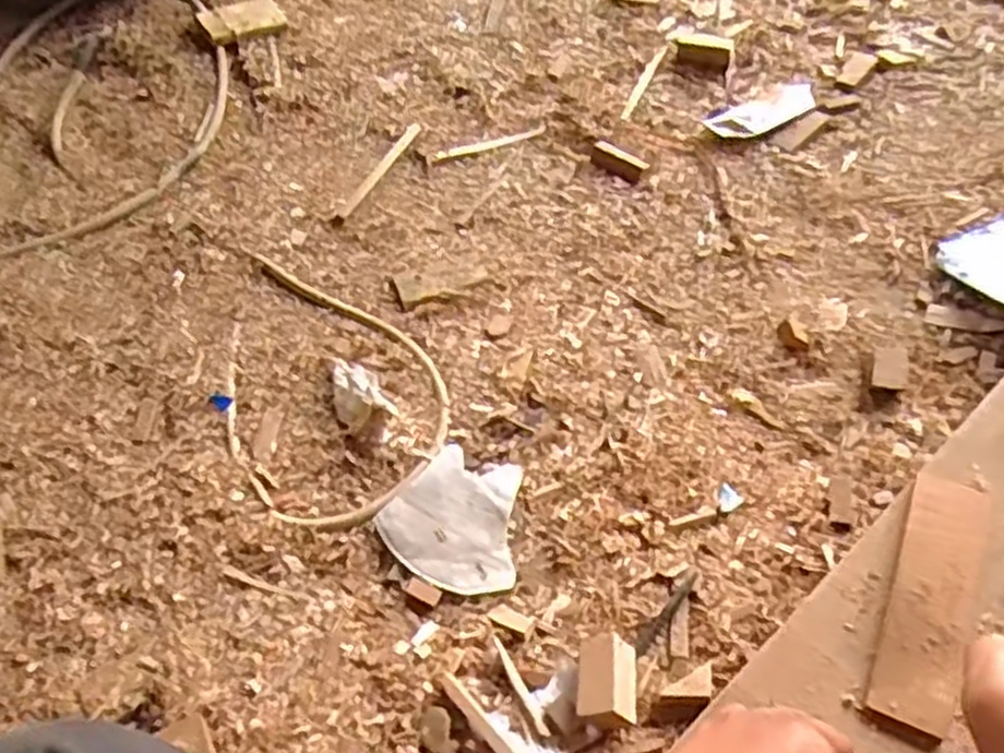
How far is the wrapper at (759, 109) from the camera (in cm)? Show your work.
Edge pixels: (708, 130), (811, 86)
Actual span ≈ 12.7 cm
Span in pixels = √((811 − 708)² + (130 − 86)²) = 112 px
Focal length ≈ 840 px
Distance from the camera = focal length × actual span ÷ span in pixels = 840 × 12.7 ÷ 112 = 95.2 cm
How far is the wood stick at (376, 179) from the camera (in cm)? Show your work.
Edge pixels: (420, 124), (335, 222)
Actual span ≈ 14.2 cm
Span in pixels = √((420 − 335)² + (222 − 124)²) = 130 px
Distance from the camera = focal length × actual span ÷ span in pixels = 840 × 14.2 ÷ 130 = 91.8 cm
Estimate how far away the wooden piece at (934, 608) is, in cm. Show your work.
Edge pixels: (961, 484), (905, 731)
Actual span ≈ 17.5 cm
Span in pixels = √((961 − 905)² + (731 − 484)²) = 253 px
Distance from the camera = focal length × actual span ÷ span in pixels = 840 × 17.5 ÷ 253 = 58.1 cm
